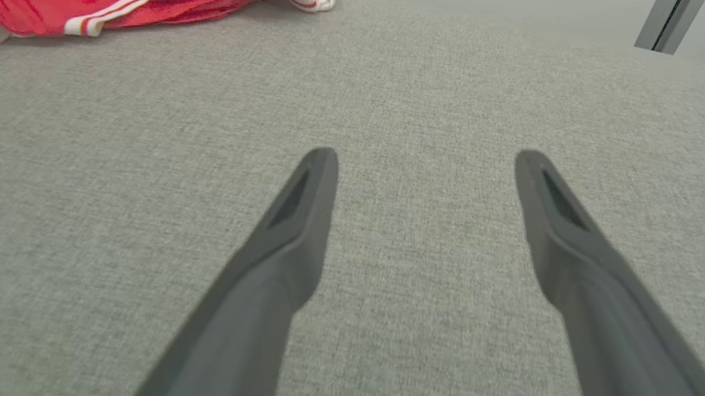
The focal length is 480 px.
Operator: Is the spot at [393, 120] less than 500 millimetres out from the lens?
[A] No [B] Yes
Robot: B
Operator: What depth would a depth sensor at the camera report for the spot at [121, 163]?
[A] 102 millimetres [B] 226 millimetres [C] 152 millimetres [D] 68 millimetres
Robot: B
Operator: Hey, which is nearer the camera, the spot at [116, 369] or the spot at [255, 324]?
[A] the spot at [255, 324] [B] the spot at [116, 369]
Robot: A
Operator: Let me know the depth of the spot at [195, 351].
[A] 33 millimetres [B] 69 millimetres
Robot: B
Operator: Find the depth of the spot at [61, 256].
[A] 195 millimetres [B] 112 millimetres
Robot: A
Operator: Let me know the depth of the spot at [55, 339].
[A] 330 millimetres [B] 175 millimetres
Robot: B
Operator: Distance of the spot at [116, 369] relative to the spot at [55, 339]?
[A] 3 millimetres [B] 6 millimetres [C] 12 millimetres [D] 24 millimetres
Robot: D
